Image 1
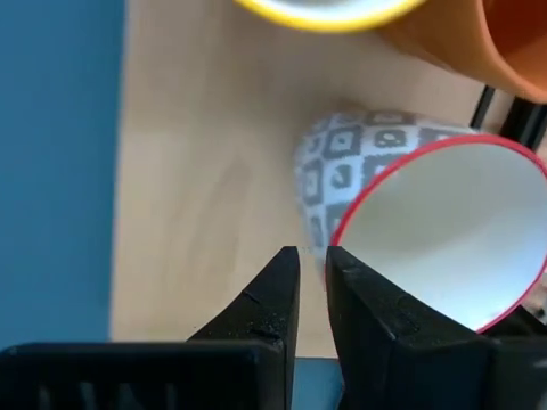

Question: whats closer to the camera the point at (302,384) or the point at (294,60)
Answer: the point at (294,60)

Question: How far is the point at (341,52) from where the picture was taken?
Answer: 19.9 cm

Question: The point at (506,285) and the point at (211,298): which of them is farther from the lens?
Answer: the point at (211,298)

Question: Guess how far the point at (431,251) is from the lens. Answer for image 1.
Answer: 17.1 cm

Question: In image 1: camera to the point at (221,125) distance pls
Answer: 20.7 cm

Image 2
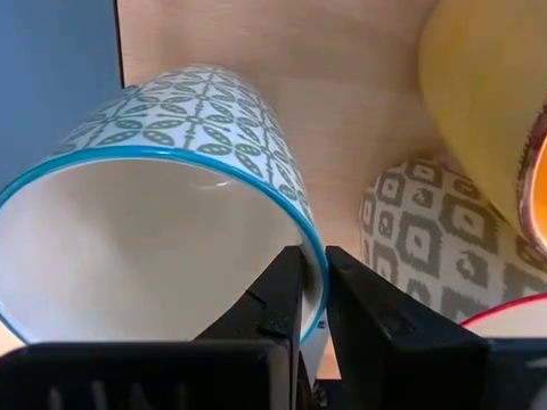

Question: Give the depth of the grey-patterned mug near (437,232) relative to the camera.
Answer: 14.3 cm

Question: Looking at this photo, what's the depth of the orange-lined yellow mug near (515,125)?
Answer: 8.3 cm

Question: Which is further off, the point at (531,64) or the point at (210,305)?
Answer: the point at (210,305)

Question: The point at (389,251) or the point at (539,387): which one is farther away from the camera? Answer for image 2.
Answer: the point at (389,251)

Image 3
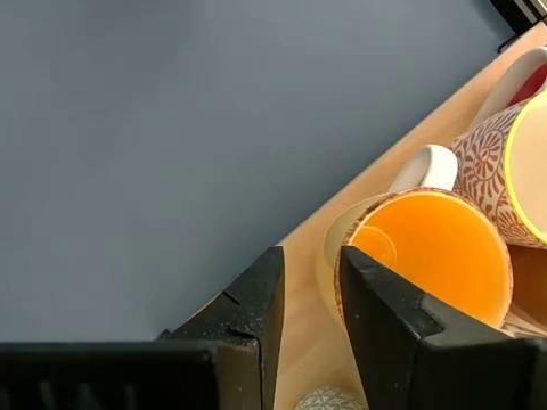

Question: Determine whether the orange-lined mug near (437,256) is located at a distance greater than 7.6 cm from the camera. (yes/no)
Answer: yes

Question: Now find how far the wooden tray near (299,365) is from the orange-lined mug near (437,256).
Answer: 14.2 cm

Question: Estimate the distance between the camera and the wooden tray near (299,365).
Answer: 27.3 cm

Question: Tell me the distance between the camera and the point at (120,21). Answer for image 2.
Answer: 16.0 cm

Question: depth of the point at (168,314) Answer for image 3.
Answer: 30.7 cm

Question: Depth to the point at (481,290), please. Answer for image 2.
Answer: 11.5 cm

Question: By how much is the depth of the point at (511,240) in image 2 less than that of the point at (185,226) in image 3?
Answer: 18.6 cm

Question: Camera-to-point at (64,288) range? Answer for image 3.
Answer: 30.1 cm

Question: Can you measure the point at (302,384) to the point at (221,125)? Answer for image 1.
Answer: 28.0 cm

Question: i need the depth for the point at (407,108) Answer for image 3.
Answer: 33.0 cm

